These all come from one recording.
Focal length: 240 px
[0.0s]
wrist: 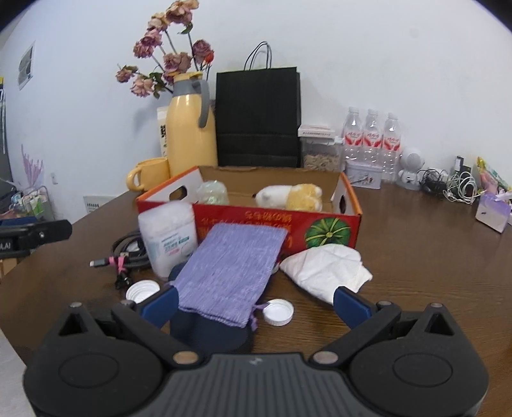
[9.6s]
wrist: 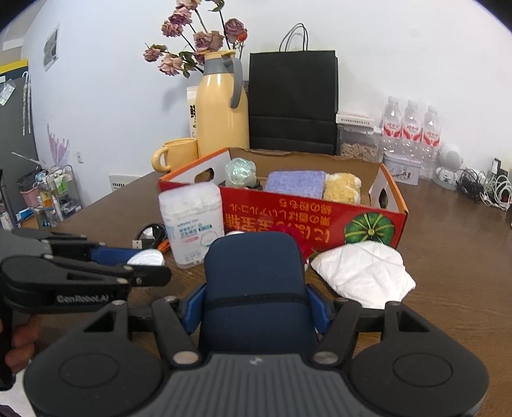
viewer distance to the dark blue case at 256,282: 12 cm.
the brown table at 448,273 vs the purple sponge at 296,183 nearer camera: The brown table.
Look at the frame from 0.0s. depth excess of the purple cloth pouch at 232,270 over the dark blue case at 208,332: 5 cm.
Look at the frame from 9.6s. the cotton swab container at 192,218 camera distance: 24 cm.
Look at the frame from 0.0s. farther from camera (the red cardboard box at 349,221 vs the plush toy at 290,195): The plush toy.
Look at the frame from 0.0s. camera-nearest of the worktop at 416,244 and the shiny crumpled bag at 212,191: The worktop.
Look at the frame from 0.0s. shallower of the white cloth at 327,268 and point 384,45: The white cloth at 327,268.
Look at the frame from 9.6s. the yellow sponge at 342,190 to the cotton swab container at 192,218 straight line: 21 cm.
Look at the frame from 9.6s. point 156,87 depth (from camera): 81 cm.
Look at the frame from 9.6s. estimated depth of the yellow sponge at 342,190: 32 cm.
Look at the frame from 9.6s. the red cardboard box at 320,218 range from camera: 26 cm.
